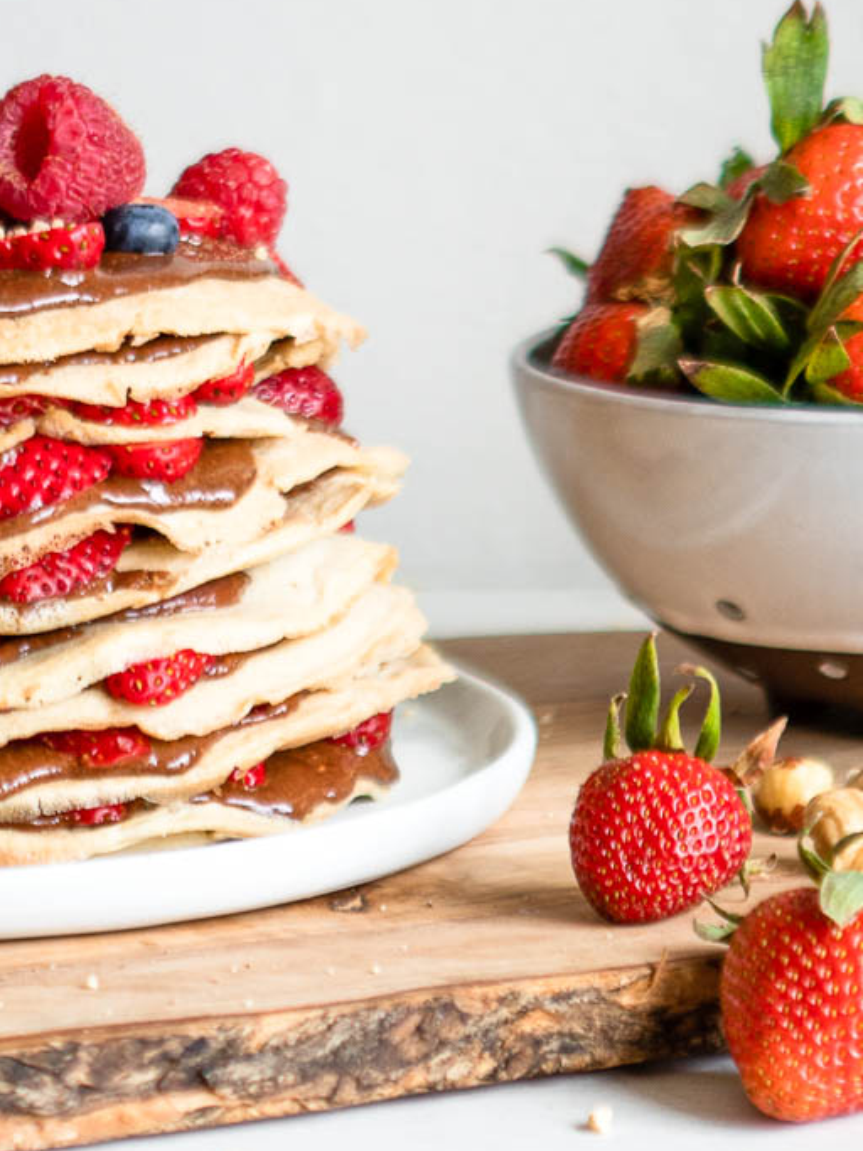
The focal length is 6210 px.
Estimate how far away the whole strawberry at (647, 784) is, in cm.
97.7
